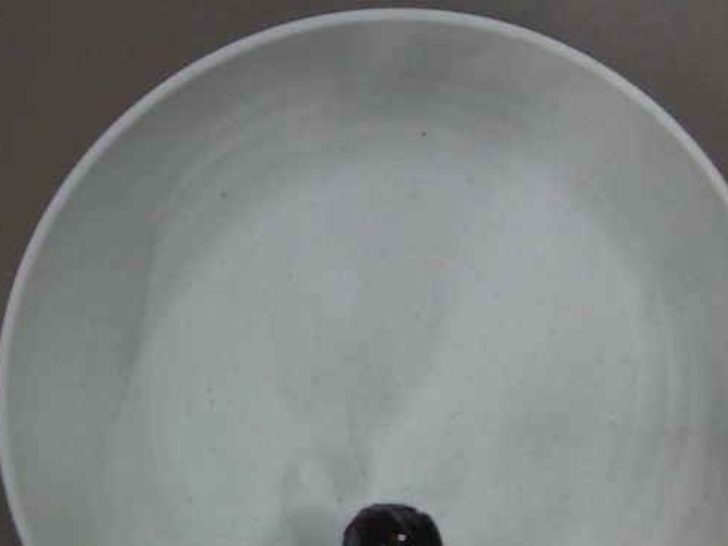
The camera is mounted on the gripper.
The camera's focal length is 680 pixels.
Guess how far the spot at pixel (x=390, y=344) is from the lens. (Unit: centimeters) 19.5
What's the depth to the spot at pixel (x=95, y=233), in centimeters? 17.1
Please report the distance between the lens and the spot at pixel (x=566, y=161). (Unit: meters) 0.188
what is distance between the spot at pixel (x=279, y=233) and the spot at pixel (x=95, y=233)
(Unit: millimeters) 49
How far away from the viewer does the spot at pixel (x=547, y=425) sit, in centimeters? 20.0
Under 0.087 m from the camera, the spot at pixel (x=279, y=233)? No
